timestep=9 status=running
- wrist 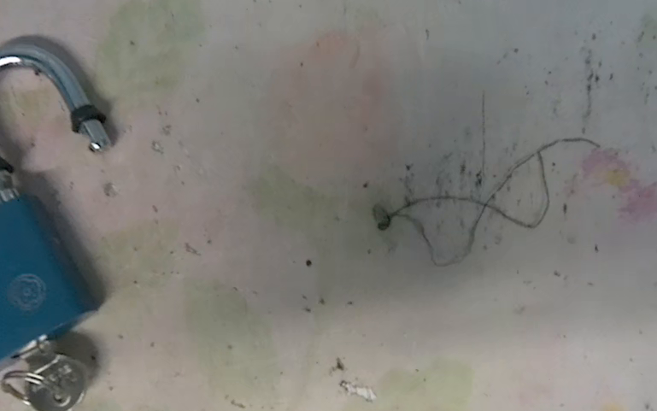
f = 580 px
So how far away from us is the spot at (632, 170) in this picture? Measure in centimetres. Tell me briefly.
Somewhere near 18.0 cm.
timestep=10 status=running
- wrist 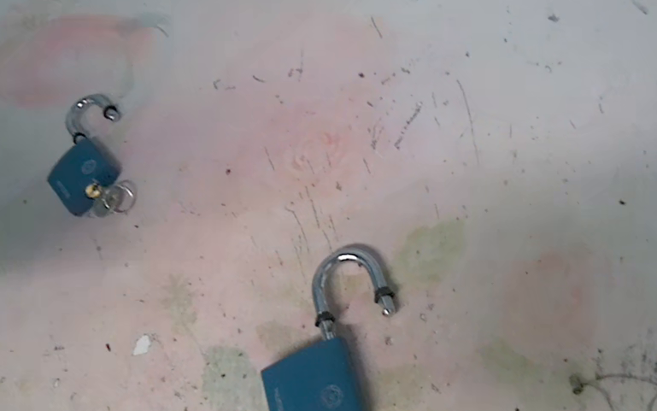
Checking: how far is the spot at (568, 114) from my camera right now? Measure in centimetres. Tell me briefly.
28.5 cm or so.
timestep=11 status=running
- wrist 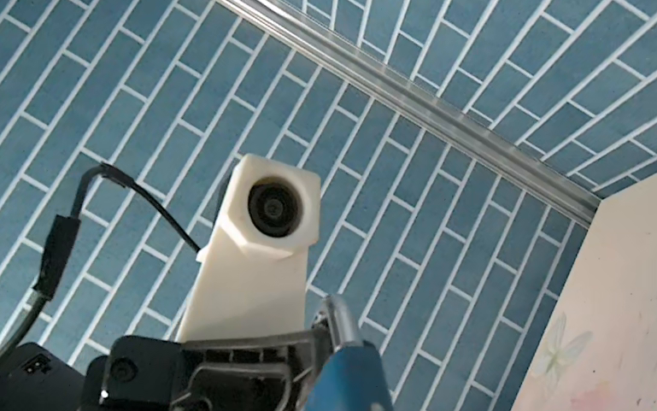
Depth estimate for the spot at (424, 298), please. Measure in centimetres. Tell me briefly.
Estimated at 75.7 cm.
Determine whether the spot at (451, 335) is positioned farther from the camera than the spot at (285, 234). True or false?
True.
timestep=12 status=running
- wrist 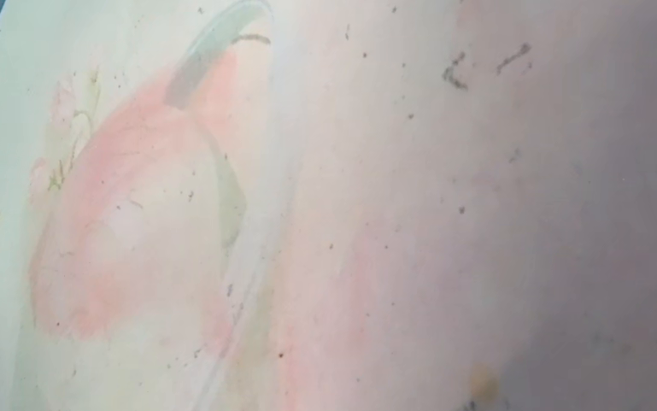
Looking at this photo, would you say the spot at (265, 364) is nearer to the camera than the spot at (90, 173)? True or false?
True.
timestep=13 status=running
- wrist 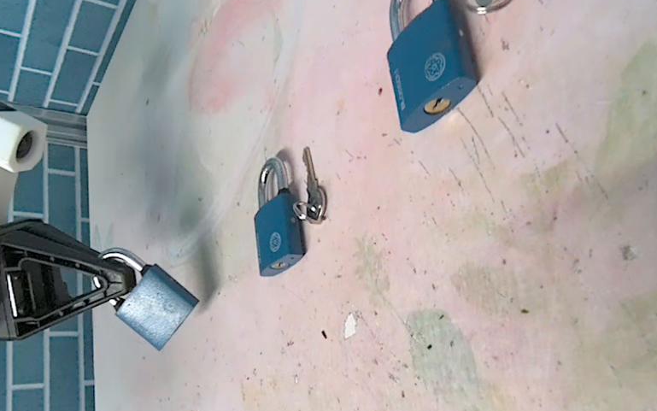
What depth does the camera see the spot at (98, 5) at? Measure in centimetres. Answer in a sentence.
Its depth is about 69.4 cm.
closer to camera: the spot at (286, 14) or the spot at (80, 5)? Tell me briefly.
The spot at (286, 14), by the look of it.
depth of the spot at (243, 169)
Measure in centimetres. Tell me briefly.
Around 40.3 cm.
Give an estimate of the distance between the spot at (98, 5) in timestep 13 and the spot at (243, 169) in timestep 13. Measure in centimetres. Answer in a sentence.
It's about 39.4 cm.
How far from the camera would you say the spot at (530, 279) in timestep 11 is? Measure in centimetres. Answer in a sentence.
The spot at (530, 279) in timestep 11 sits about 77.3 cm away.
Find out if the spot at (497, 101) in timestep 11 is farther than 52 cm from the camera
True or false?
True.
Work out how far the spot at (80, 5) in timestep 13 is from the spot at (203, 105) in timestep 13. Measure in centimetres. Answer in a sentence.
My estimate is 30.3 cm.
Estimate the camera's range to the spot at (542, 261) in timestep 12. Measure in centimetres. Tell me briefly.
Somewhere near 9.3 cm.
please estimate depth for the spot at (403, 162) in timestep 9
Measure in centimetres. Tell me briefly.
18.7 cm, roughly.
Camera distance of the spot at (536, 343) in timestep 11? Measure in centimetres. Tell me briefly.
Maybe 75.3 cm.
